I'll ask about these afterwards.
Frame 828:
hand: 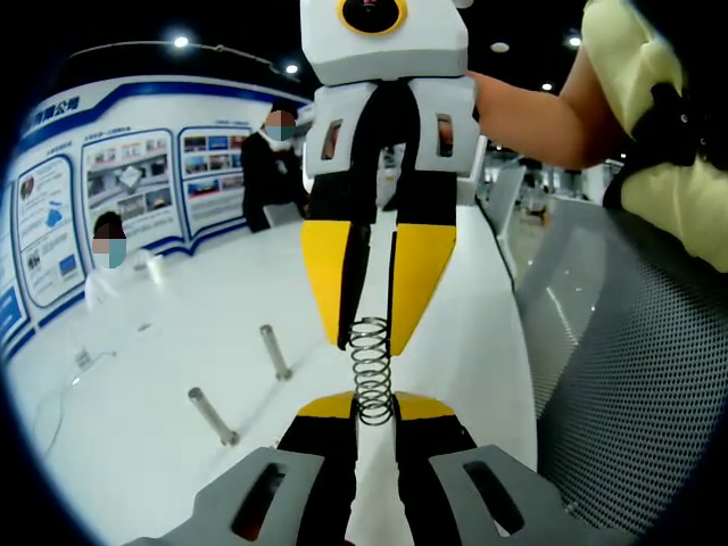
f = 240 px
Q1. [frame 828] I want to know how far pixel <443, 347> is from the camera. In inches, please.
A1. Approximately 9.3 inches.

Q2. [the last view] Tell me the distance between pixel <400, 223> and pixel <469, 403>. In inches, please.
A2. Close to 6.4 inches.

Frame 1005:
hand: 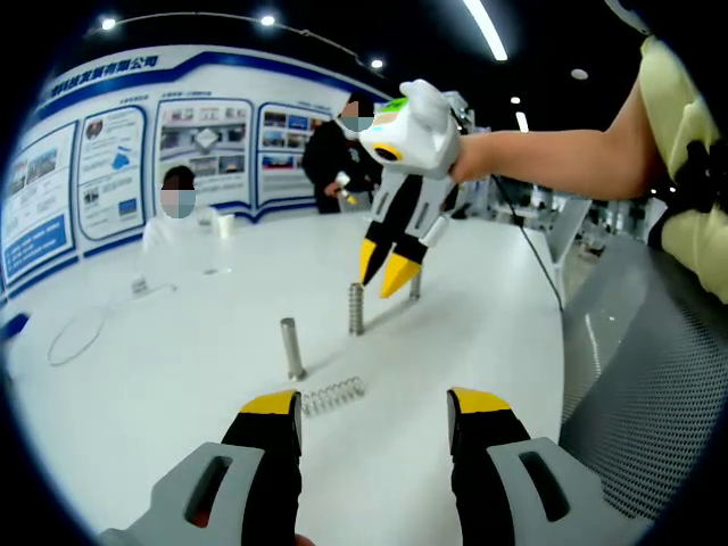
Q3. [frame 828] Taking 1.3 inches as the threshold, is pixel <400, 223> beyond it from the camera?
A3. yes

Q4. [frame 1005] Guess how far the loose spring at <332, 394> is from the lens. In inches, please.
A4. I'd estimate 7.0 inches.

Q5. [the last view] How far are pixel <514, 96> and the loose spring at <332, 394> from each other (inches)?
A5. That's roughly 188.5 inches.

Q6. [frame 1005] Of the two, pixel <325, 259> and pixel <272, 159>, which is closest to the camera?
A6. I'd say pixel <325, 259>.

